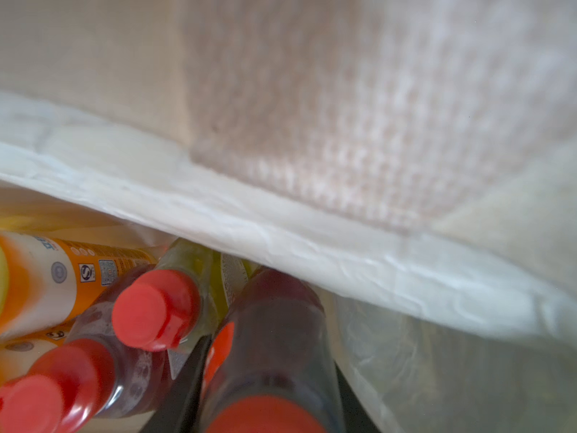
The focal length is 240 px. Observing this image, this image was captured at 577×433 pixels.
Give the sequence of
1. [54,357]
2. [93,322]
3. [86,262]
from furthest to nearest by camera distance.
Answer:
[86,262], [93,322], [54,357]

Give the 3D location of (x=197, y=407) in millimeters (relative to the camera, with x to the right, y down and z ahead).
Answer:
(-26, 50, 66)

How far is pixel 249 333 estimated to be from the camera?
6.7 centimetres

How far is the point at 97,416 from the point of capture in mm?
104

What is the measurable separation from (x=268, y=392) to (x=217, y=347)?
0.87 inches

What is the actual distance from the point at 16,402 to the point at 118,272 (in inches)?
4.48

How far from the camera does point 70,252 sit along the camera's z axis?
0.455 feet

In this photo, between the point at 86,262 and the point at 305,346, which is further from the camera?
the point at 86,262

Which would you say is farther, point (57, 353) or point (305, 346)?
point (57, 353)

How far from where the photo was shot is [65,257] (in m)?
0.132

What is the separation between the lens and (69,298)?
0.423ft

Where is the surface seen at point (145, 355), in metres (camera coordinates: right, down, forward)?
(-0.072, 0.065, 0.115)

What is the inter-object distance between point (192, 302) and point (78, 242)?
131mm

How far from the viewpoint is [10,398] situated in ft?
0.243

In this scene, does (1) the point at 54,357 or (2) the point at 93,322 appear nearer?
(1) the point at 54,357

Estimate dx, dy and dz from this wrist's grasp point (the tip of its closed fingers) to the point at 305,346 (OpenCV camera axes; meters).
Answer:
(0.015, -0.016, -0.028)

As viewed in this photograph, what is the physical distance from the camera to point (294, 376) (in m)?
0.060

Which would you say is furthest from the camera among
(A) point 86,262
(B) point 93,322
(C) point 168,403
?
(A) point 86,262

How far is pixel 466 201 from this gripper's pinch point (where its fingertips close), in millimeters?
82

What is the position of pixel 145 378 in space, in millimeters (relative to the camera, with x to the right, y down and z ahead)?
(-72, 76, 116)

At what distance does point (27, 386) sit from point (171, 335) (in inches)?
2.04

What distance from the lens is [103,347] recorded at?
100mm

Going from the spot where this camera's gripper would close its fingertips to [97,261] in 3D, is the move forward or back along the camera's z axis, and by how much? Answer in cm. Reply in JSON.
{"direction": "forward", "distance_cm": 6.4}

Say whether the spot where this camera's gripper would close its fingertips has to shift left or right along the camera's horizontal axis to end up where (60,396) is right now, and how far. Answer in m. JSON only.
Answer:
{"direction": "left", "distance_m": 0.071}

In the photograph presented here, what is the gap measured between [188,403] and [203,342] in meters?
0.022

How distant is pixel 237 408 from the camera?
0.052 metres
